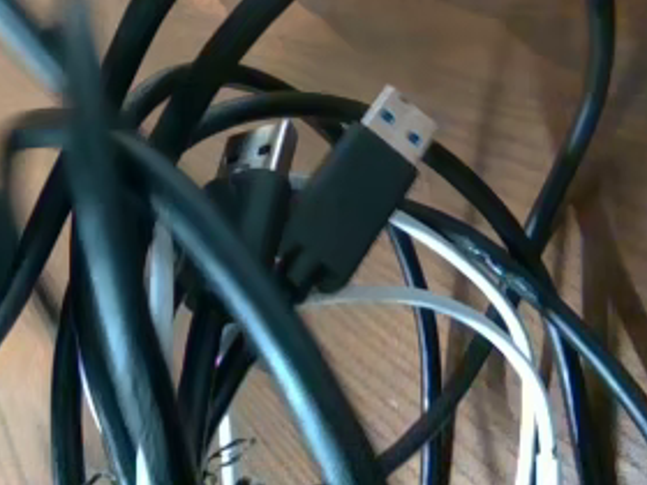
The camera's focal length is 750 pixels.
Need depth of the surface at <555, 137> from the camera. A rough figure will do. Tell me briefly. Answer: Roughly 18 centimeters.
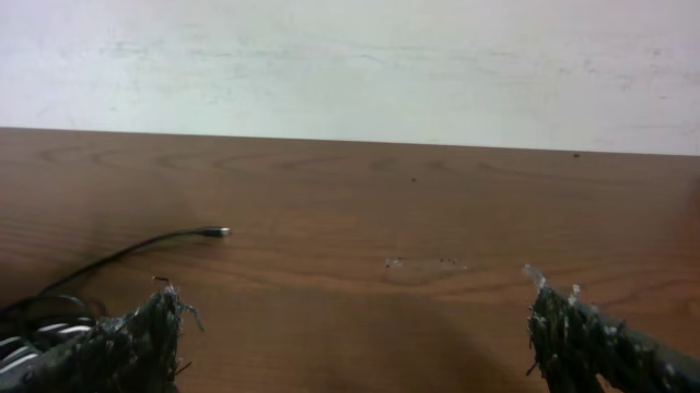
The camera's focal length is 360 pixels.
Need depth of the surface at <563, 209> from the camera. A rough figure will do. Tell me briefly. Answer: Roughly 44 centimeters.
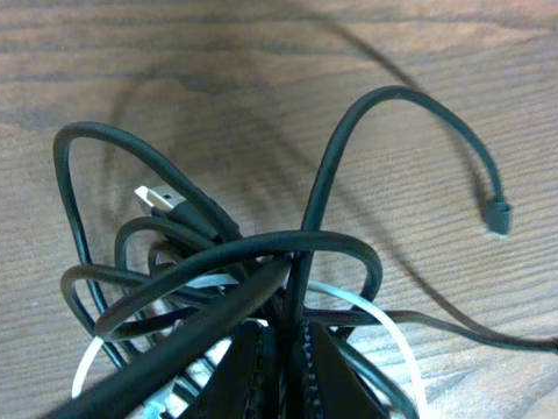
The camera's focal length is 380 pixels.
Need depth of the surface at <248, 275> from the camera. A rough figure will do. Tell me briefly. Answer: Roughly 11 centimeters.
